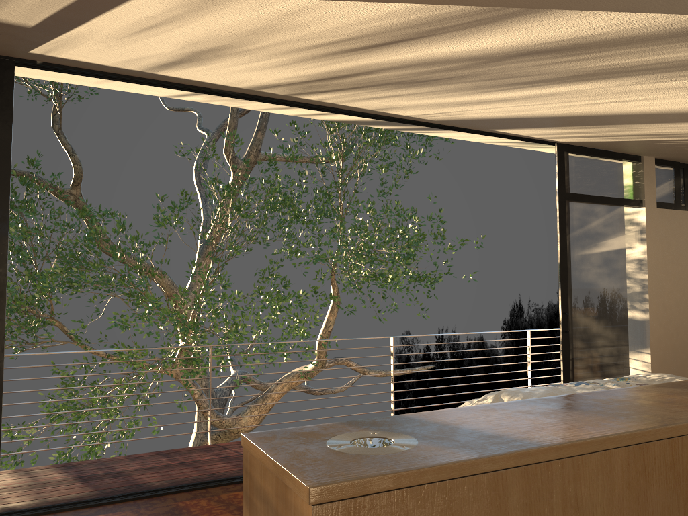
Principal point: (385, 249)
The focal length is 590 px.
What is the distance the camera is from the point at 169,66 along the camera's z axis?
3.21 metres

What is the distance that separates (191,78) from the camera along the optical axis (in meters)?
3.52

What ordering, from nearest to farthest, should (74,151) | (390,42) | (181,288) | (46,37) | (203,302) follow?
1. (390,42)
2. (46,37)
3. (181,288)
4. (203,302)
5. (74,151)

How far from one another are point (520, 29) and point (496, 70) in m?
0.63

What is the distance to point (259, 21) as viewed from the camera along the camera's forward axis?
229 cm

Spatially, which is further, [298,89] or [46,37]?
[298,89]

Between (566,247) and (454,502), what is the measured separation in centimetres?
463

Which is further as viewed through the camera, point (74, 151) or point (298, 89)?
point (74, 151)

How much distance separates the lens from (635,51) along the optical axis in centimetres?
232

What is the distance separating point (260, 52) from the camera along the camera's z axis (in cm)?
277

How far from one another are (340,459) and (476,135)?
4596mm

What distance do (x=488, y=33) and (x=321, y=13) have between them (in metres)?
0.62

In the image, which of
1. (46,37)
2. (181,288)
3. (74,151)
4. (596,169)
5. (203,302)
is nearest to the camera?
(46,37)

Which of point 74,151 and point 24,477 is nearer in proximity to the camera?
point 24,477

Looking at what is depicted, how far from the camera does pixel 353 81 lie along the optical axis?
326 centimetres

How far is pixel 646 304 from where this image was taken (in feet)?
18.4

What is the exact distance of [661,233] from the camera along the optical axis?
18.8 ft

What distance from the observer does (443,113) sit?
4087 mm

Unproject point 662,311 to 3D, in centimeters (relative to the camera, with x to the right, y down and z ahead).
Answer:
(264, 60, 567)

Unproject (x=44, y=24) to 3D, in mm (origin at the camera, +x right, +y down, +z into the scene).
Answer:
(-1465, -966, 2553)

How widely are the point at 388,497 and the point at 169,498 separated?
3.18m

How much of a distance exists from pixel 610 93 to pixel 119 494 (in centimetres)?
357

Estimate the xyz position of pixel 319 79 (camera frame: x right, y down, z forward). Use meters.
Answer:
(-0.36, -0.94, 3.28)
